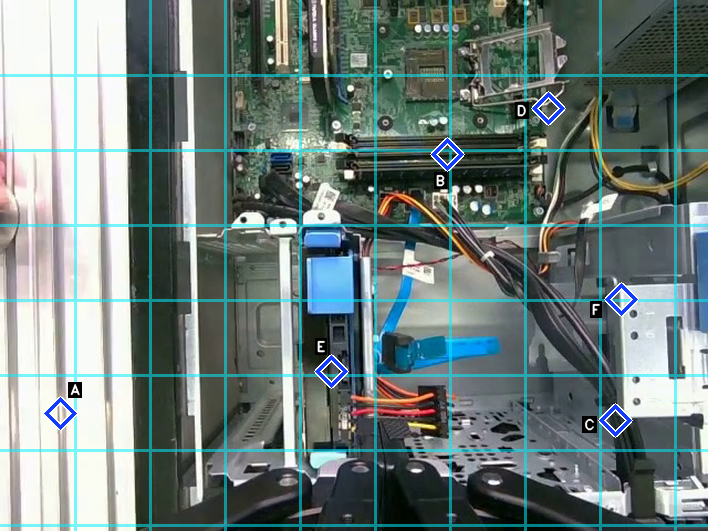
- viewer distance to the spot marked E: 0.206 meters
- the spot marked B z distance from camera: 0.334 meters
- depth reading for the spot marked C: 0.223 meters
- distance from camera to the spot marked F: 0.198 meters
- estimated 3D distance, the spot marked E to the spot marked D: 0.289 meters
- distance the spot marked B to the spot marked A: 0.377 meters
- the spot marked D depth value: 0.356 meters
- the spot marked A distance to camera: 0.360 meters
